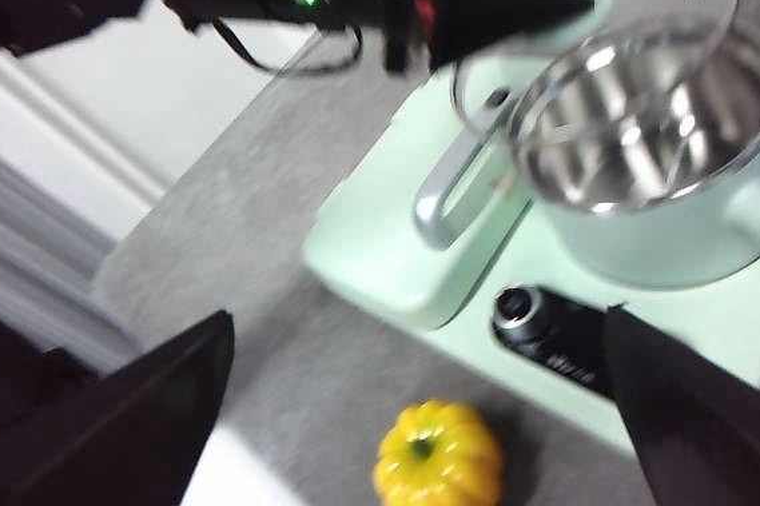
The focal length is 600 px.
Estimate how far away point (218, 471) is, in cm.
51.9
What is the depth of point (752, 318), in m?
0.328
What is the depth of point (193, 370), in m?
0.104
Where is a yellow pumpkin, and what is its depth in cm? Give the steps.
Location: (440, 453)
Opposite edges: (378, 452), (500, 452)
Span in pixels = 500 − 378 = 122 px
Real span ≈ 7.8 cm
Depth = focal length × real span / span in pixels = 600 × 7.8 / 122 = 38.4 cm
